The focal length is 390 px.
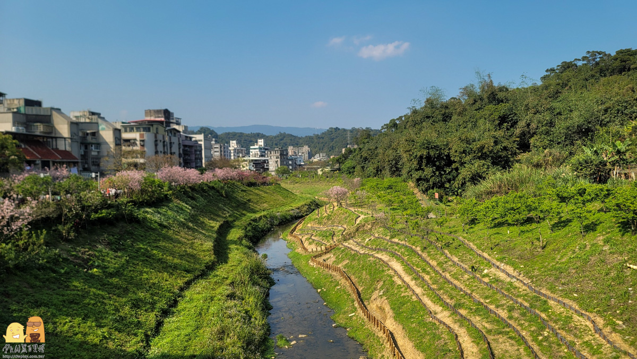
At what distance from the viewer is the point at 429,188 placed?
51.2m

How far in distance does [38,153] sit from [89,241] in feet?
154

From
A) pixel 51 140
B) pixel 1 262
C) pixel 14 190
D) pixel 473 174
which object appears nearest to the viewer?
pixel 1 262

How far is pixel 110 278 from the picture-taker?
78.0 ft

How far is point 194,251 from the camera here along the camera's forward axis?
35344mm

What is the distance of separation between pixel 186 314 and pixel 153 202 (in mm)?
22376

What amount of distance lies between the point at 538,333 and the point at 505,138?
3908cm

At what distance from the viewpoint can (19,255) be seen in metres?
20.4

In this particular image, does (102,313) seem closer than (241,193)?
Yes

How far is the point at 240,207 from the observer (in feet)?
220

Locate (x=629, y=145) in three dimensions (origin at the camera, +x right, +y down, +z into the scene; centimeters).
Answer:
(2681, -291, 3338)

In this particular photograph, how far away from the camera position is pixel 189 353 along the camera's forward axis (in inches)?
749

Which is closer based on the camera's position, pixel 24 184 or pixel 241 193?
pixel 24 184

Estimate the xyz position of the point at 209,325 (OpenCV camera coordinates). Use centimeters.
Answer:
(-628, 839, 2228)

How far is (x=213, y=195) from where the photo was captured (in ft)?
209

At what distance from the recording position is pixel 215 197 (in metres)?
63.5

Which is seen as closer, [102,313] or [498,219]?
[102,313]

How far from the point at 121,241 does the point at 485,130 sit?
48.2 meters

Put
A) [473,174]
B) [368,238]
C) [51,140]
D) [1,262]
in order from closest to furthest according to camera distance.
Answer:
[1,262], [368,238], [473,174], [51,140]

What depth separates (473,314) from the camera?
1962 cm

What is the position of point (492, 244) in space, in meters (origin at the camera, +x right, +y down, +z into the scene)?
(11.47, 4.26, 25.53)

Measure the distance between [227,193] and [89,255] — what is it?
44952 mm

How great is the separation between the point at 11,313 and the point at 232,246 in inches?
1001
